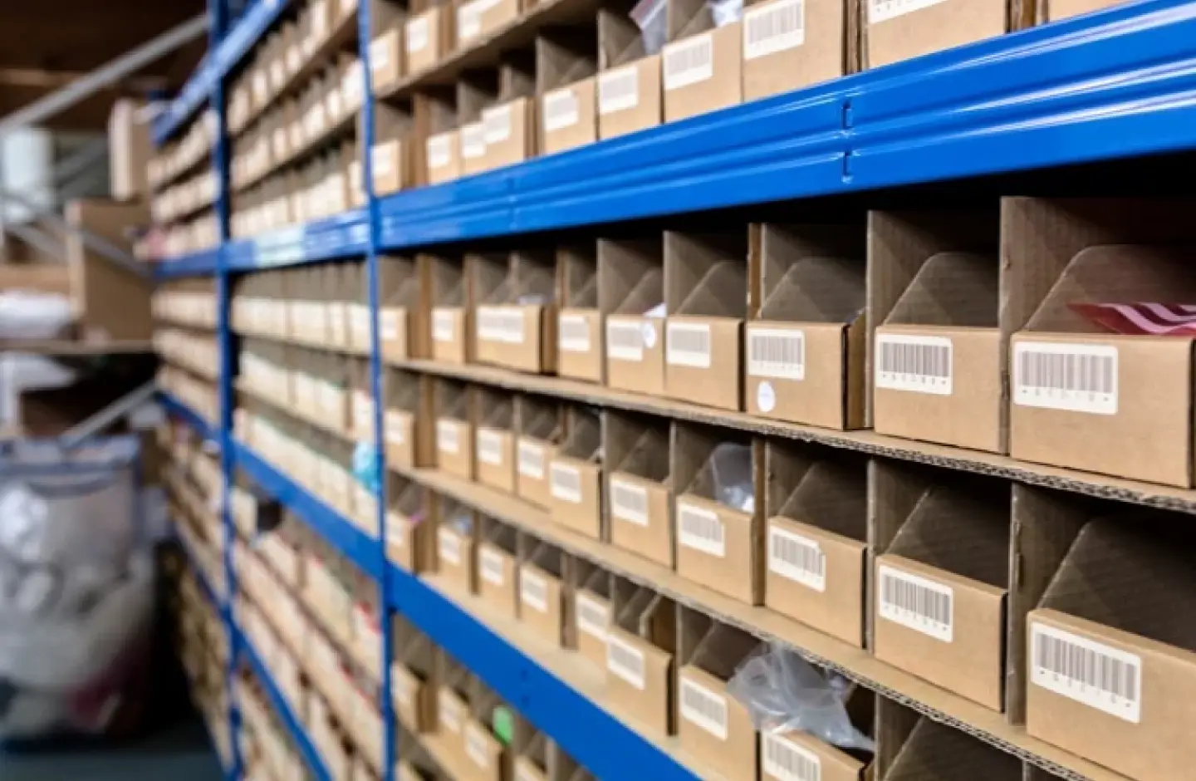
Of the open-top cardboard bin at column 942, row 578 and the clear plastic bag at column 796, row 697, the one sitting further away is the clear plastic bag.
From the viewpoint of this photo, the barcode label at column 1087, row 671 is 40.2 inches away.
The z-distance from the camera to the spot at pixel column 1131, row 578 is 42.5 inches.
The range from the camera to the spot at pixel column 1027, row 289 is 42.1 inches.
Measured in 3D, the distance from the clear plastic bag at column 796, row 697 to the barcode label at column 1087, row 671 is 12.5 inches.
The distance between the camera and the spot at pixel column 795, row 415 comes out to 49.0 inches.
The depth at the spot at pixel column 825, row 128 is 45.7 inches.
